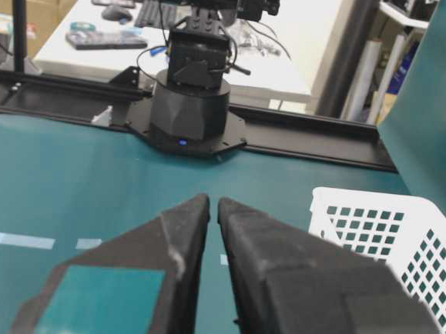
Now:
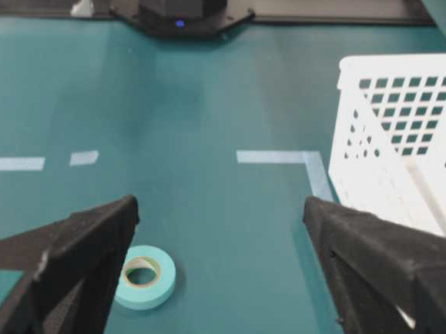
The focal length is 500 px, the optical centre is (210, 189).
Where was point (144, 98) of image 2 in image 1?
[146, 200]
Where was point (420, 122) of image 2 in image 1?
[375, 248]
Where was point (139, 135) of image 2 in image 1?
hidden
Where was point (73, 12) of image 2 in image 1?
[93, 121]
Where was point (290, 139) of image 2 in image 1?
hidden
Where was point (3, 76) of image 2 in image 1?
[26, 166]
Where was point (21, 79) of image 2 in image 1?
[42, 171]
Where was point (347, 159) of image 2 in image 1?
hidden
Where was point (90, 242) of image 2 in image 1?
on the gripper
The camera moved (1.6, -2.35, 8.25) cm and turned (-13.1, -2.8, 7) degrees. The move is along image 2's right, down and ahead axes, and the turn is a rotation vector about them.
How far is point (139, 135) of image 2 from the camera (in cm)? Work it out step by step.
Same point in image 1: hidden, so can't triangulate
Depth by eye ≈ 53.1 cm
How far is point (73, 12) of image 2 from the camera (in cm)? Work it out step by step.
Same point in image 1: (93, 121)
Lens distortion: small
Corrected for the turn = (93, 121) rotated by (13.1, 2.8, -7) degrees = (98, 15)
Shift in x = 98 - 73 = 25 px
Pixels from centre = 98 - 210 = -112 px
Depth = (focal length × move right - pixels from centre × move ahead) / shift = (500 × 1.6 - (-112) × 8.25) / 25 = (800 - (-924)) / 25 = 1724 / 25 = 69.0 cm
